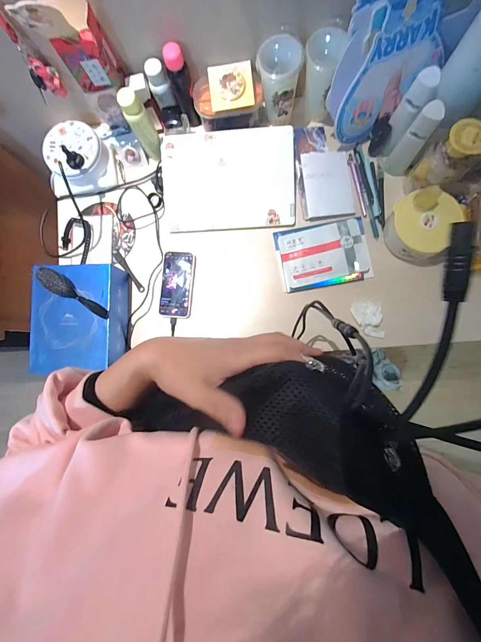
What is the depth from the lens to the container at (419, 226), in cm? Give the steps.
Edge pixels: (441, 189), (403, 261)
True size parallel to the image plane ≈ 16.6 cm
Size in the image = sqrt((441 - 403)^2 + (261 - 189)^2) = 81 px
Focal length ≈ 290 px
Depth = focal length * true size / size in the image = 290 * 16.6 / 81 = 59.4 cm
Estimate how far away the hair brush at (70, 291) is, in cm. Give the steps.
Edge pixels: (35, 272), (109, 313)
True size parallel to the image plane ≈ 16.8 cm
Size in the image = sqrt((109 - 35)^2 + (313 - 272)^2) = 85 px
Depth = focal length * true size / size in the image = 290 * 16.8 / 85 = 57.3 cm
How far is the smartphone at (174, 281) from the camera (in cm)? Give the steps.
Edge pixels: (181, 252), (174, 318)
True size parallel to the image plane ≈ 15.2 cm
Size in the image = sqrt((181 - 174)^2 + (318 - 252)^2) = 66 px
Depth = focal length * true size / size in the image = 290 * 15.2 / 66 = 66.8 cm
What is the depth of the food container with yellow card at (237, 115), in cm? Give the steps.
Edge pixels: (194, 106), (263, 96)
True size parallel to the image plane ≈ 15.0 cm
Size in the image = sqrt((263 - 194)^2 + (106 - 96)^2) = 70 px
Depth = focal length * true size / size in the image = 290 * 15.0 / 70 = 62.1 cm
